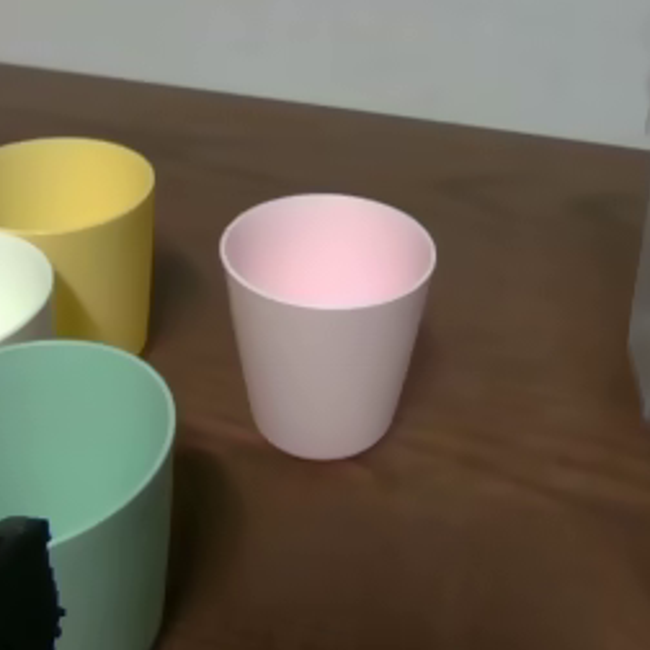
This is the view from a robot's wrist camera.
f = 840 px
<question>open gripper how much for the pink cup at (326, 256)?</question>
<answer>Probably around 6.7 centimeters.</answer>
